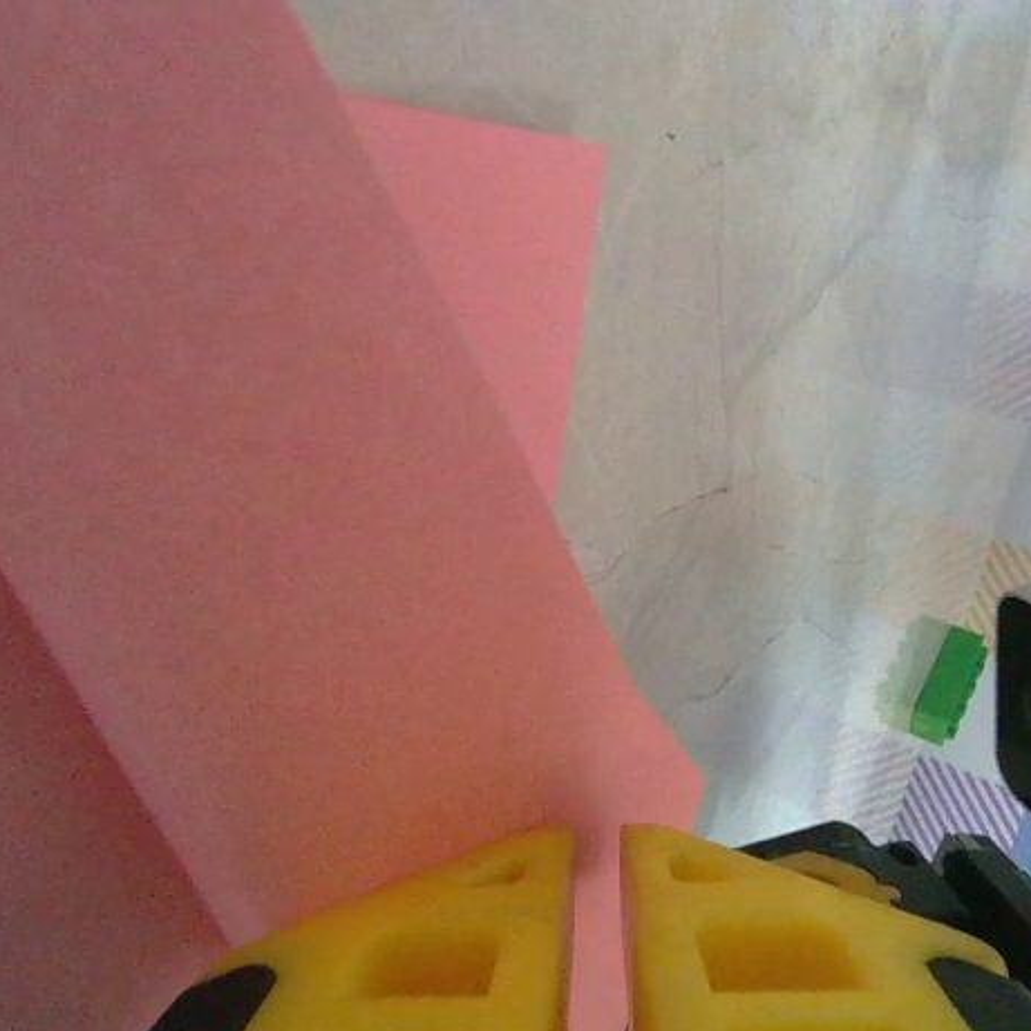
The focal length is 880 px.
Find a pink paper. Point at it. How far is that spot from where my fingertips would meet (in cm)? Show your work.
Where the fingertips would meet: pixel (596, 872), depth ≈ 9.3 cm
Pink paper: pixel (186, 379), depth ≈ 5.9 cm
Ahead = object depth − fingertip depth = 5.9 − 9.3 = -3.4 cm
Right of the fingertips ≈ -2.8 cm
Down from the fingertips ≈ -4.6 cm
Distance = √(ahead² + right² + down²) = √((-3.4)² + (-2.8)² + (-4.6)²) = 6.4 cm
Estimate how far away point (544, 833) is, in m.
0.086
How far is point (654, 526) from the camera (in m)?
0.140
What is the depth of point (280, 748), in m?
0.071
